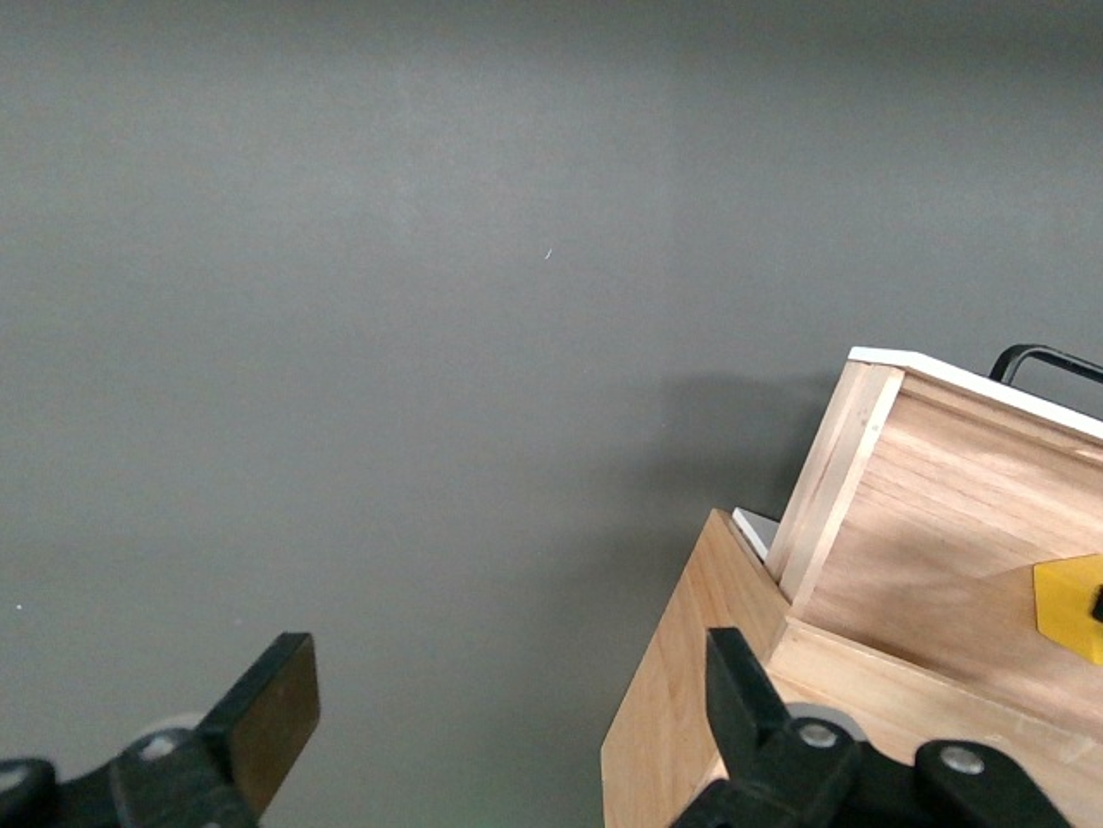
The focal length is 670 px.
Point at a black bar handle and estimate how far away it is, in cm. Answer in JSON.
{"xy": [1017, 354], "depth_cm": 39.5}
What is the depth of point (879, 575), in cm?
45.5
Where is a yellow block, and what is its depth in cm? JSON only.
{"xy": [1065, 585], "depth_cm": 41.6}
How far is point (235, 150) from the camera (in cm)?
53.0
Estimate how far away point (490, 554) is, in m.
0.592
